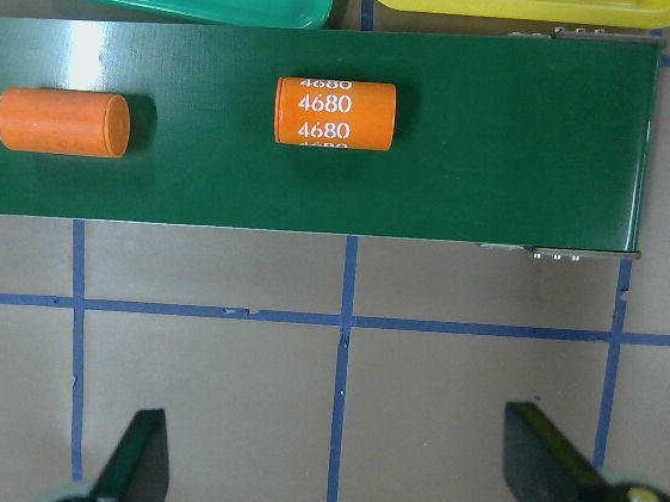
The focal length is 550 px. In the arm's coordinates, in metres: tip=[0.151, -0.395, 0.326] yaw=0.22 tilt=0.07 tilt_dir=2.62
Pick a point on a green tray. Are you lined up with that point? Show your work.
Green tray: at (522, 131)
Where the gripper would land: (326, 259)
Offset right in the picture ~ 0.143 m
Offset up in the picture ~ 0.101 m
Picture right, in the arm's axes = (cos(yaw), sin(yaw)) = (cos(0.22), sin(0.22)) = (0.976, 0.218)
Picture up, in the arm's axes = (-sin(yaw), cos(yaw)) = (-0.218, 0.976)
Move = offset right * picture right + offset up * picture up = 0.143 * (0.976, 0.218) + 0.101 * (-0.218, 0.976) = (0.118, 0.130) m
New position = tip + move = (0.151, -0.395) + (0.118, 0.130) = (0.269, -0.265) m
Length of the move = sqrt(0.118**2 + 0.130**2) = 0.176 m
Lined up (within 0.02 m)? 0.176 >= 0.02, so no
